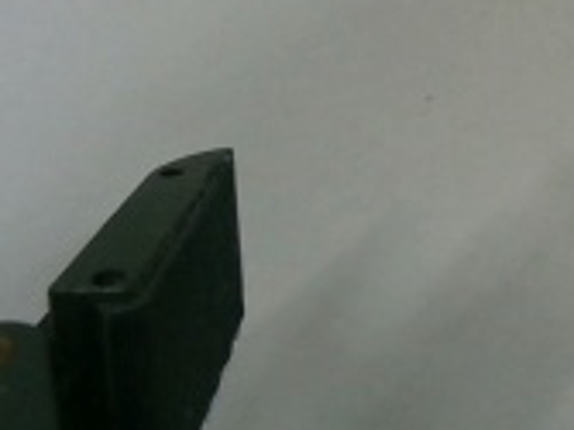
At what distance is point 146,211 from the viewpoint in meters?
0.08

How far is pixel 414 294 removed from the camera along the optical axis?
126mm

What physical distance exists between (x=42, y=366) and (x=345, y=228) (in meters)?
0.07

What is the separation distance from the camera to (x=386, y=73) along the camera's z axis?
0.473 ft

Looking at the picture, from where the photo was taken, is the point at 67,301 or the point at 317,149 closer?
the point at 67,301

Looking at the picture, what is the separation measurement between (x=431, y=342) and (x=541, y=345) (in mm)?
18

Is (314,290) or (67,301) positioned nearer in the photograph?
(67,301)

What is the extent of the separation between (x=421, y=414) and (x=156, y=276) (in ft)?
0.20

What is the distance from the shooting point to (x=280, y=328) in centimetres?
12.7

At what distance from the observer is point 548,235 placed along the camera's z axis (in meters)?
0.13

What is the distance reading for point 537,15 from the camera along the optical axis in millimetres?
145

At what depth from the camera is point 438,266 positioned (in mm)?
127

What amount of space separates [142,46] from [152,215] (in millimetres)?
81

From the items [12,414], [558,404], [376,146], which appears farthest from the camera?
[376,146]

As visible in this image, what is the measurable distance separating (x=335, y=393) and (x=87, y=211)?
0.06m

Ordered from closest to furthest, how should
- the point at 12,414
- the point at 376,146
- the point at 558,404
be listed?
the point at 12,414 → the point at 558,404 → the point at 376,146

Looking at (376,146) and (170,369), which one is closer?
(170,369)

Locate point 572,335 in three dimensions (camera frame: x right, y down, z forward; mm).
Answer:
(47, 20, 119)

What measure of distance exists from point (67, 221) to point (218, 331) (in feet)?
0.20

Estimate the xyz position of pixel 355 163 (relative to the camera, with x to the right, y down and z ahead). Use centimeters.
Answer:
(1.3, -1.0, 13.7)

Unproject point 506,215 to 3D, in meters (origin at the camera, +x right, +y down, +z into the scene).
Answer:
(0.039, 0.000, 0.129)

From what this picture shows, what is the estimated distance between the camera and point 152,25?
0.16m

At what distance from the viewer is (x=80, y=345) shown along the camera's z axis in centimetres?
7.0
